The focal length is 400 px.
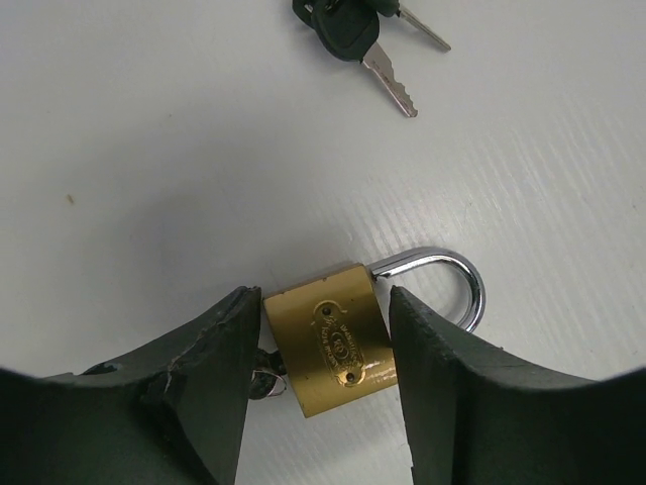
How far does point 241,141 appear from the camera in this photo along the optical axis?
150mm

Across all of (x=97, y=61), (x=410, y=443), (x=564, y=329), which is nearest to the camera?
(x=410, y=443)

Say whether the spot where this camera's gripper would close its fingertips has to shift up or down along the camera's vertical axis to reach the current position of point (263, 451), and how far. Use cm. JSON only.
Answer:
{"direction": "down", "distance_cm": 6.4}

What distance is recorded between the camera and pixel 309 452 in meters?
0.16

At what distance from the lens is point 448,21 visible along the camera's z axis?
0.15 metres

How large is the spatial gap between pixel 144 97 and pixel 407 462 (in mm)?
177

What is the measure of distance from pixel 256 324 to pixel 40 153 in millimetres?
102

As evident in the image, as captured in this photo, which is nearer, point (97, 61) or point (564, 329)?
point (97, 61)

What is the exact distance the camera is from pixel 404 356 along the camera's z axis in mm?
118

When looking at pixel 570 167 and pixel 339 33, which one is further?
pixel 570 167

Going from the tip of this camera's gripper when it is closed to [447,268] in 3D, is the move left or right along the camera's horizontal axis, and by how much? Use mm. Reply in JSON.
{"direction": "right", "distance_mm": 50}

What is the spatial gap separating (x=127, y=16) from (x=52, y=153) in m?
0.06

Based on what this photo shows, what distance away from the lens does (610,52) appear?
159mm

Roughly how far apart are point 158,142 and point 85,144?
0.03m

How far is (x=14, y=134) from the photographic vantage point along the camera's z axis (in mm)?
143

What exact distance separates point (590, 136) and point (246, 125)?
13.9 centimetres

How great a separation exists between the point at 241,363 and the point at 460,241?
0.316 feet

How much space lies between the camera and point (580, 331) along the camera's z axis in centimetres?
16.5

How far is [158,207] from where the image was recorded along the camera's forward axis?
0.487ft

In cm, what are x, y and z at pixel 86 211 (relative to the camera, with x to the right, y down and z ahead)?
(-8.9, -1.3, 14.6)

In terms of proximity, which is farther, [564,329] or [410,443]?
[564,329]

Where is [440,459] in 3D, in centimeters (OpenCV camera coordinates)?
(2.4, 4.4, 8.1)

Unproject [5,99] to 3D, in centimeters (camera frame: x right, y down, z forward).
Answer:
(-11.5, -5.3, 14.2)

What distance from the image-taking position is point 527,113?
158 millimetres

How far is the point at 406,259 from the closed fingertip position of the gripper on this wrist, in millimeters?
36

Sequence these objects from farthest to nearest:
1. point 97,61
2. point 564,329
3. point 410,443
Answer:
1. point 564,329
2. point 97,61
3. point 410,443

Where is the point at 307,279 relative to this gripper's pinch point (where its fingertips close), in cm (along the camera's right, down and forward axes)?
(-0.6, -0.5, 0.5)
